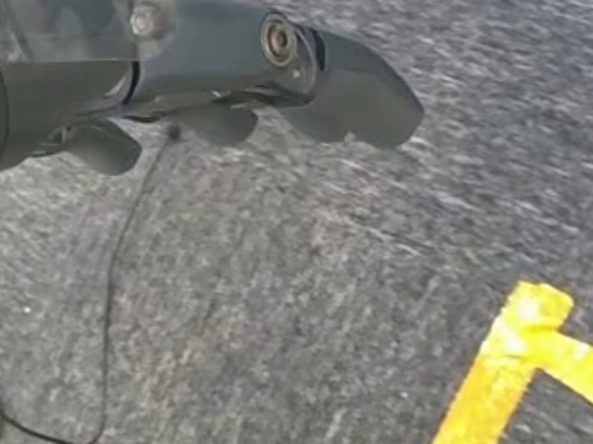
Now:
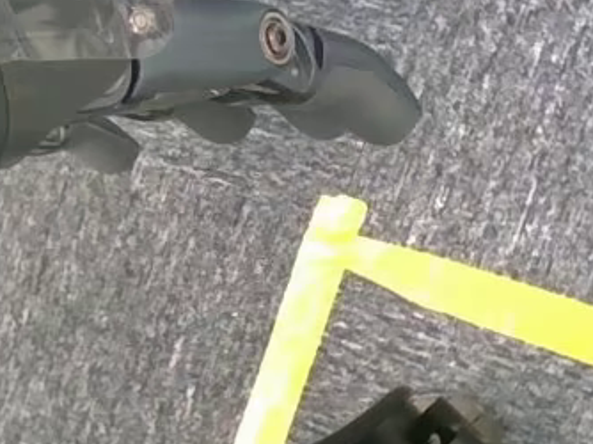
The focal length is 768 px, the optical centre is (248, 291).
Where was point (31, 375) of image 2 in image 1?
[182, 418]
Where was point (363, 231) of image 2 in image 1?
[563, 328]
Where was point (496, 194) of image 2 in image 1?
out of view
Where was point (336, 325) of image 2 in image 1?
[518, 428]
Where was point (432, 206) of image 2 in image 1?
out of view
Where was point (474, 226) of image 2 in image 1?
out of view
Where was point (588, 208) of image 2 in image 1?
out of view
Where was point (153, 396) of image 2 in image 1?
out of view
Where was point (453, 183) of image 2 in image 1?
out of view
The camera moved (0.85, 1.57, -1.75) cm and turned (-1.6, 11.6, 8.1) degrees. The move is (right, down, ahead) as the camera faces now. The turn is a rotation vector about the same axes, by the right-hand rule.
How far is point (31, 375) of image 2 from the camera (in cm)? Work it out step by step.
In image 1: (182, 418)
Lens distortion: small
Corrected for the turn = (182, 418) rotated by (1.6, -11.6, -8.1) degrees = (40, 420)
Shift in y = 420 - 375 = 45 px
Pixels from centre = 420 - 291 = 129 px
Depth = (focal length * move down - pixels from centre * move ahead) / shift = (768 * 1.57 - 129 * (-1.75)) / 45 = (1205.76 - (-225.75)) / 45 = 1431.51 / 45 = 31.8 cm
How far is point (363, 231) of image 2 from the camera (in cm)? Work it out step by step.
In image 1: (563, 328)
Lens distortion: small
Corrected for the turn = (563, 328) rotated by (1.6, -11.6, -8.1) degrees = (394, 273)
Shift in y = 273 - 231 = 42 px
Pixels from centre = 273 - 291 = -18 px
Depth = (focal length * move down - pixels from centre * move ahead) / shift = (768 * 1.57 - (-18) * (-1.75)) / 42 = (1205.76 - 31.5) / 42 = 1174.26 / 42 = 28.0 cm
